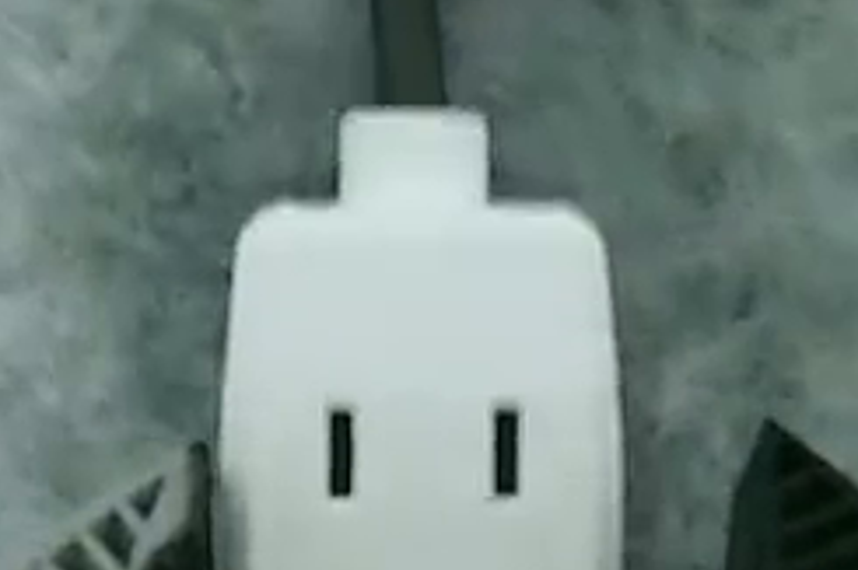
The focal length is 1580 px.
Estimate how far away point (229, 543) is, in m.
0.12
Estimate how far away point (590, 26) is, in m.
0.13
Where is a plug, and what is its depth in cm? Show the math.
Pixel: (421, 512)
Endpoints: (222, 493), (621, 493)
Size in pixels = 621 - 222 = 399 px
Physical size ≈ 2.9 cm
Depth = focal length * physical size / size in pixels = 1580 * 2.9 / 399 = 11.5 cm
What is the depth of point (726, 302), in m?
0.13
